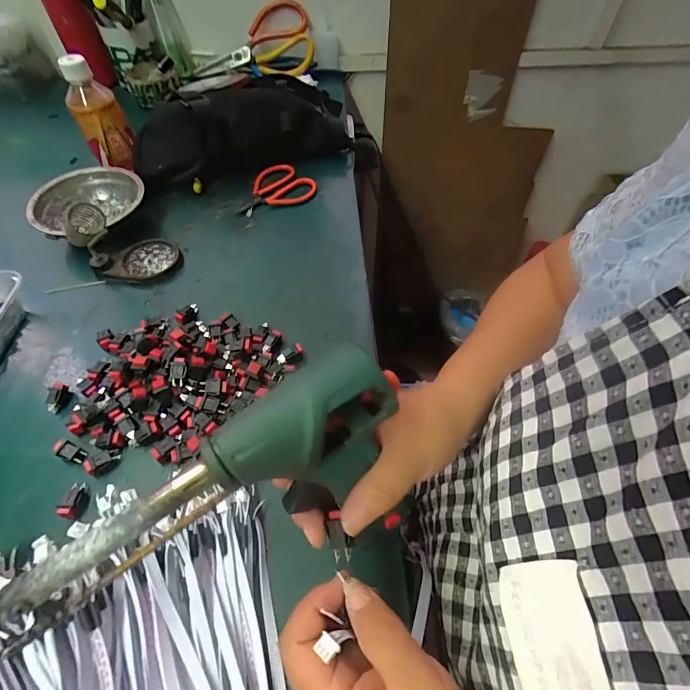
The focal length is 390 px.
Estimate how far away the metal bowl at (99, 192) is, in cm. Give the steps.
Opposite edges: (25, 213), (144, 186)
Real size ≈ 15.0 cm
Size in pixels = sqrt((144 - 25)^2 + (213 - 186)^2) = 122 px
Distance = focal length * real size / size in pixels = 390 * 15.0 / 122 = 48.0 cm
